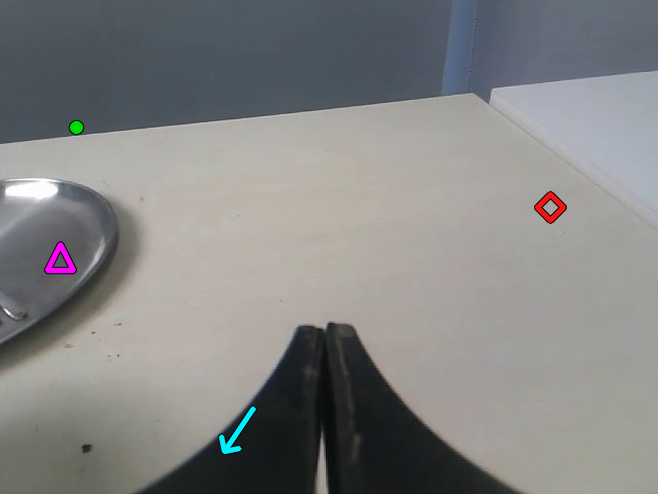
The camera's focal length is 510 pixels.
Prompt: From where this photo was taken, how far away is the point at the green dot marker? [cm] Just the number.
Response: 84.3

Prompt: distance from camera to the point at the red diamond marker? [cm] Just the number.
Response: 45.8

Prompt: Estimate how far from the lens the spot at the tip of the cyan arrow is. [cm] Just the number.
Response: 6.8

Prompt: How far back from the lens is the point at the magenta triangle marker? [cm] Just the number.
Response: 42.1

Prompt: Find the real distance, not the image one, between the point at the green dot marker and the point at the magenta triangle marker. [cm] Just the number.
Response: 50.1

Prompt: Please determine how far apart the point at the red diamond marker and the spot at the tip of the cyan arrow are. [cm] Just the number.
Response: 44.7

